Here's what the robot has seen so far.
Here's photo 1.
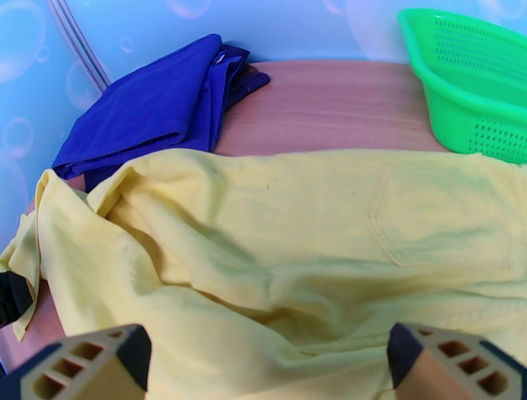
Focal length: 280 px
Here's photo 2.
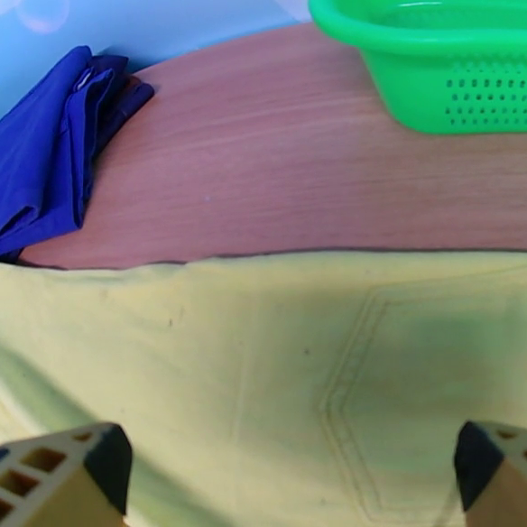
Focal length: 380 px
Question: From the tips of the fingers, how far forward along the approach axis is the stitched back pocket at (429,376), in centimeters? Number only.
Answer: 5.9

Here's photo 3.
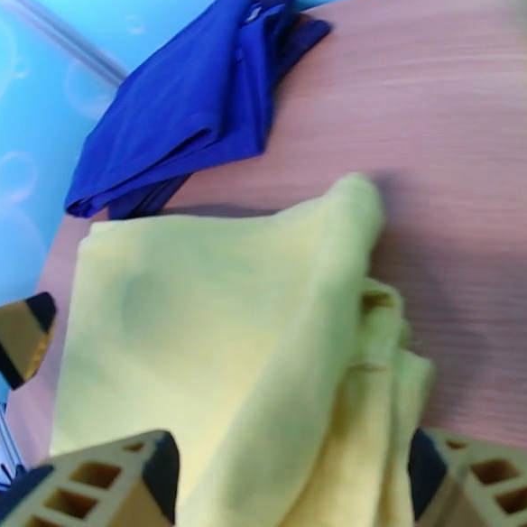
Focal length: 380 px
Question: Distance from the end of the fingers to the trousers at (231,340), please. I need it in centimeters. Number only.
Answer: 13.4

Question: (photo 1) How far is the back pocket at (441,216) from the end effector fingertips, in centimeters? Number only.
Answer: 18.9

